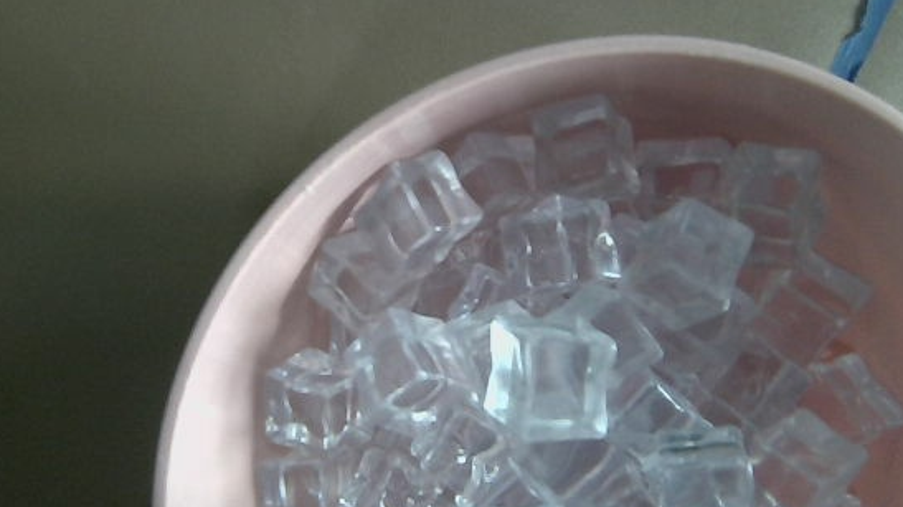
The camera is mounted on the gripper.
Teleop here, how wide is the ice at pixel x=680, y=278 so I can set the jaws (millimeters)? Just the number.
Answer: 25
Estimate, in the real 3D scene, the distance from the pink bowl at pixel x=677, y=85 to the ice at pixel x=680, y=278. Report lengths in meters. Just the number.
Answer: 0.047
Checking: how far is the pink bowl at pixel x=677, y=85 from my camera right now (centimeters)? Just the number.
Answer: 17.0
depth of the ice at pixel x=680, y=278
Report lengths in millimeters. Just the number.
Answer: 185
